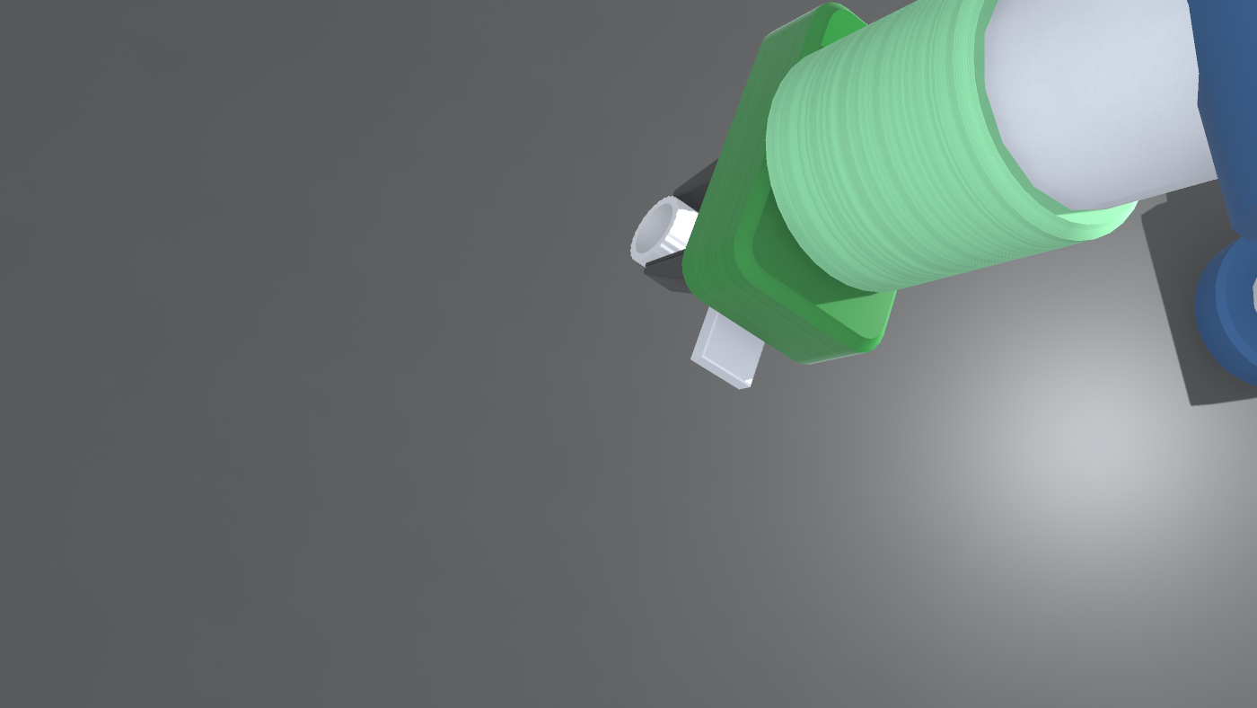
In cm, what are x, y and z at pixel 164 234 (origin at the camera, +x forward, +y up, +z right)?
(77.7, 6.9, -27.0)

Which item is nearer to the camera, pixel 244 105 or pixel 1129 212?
pixel 1129 212

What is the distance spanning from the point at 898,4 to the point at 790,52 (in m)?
0.498

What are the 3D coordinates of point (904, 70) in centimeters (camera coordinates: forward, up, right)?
(29.4, 6.2, 6.1)

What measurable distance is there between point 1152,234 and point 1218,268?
0.048 meters

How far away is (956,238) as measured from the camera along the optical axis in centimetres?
30.3

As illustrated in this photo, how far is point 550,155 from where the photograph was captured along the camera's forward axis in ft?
2.606

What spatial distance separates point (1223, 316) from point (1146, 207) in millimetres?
85

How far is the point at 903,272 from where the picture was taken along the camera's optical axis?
0.327 m

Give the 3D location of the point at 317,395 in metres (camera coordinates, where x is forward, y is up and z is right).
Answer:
(0.759, -0.024, -0.177)

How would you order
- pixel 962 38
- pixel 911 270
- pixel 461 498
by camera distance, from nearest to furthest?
pixel 962 38, pixel 911 270, pixel 461 498

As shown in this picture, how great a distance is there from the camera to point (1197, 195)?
0.801 m

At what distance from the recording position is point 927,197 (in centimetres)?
29.7

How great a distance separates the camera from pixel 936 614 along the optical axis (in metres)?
0.743

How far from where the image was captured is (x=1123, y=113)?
0.259 metres

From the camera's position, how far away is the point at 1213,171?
264 mm

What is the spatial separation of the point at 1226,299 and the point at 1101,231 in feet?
1.664

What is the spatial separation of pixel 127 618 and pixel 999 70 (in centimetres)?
60.7

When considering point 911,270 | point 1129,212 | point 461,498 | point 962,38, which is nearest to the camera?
point 962,38

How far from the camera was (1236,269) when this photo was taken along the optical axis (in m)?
0.755

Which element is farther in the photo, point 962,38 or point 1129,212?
point 1129,212

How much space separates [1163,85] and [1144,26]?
0.038ft

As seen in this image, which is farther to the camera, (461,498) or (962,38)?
(461,498)
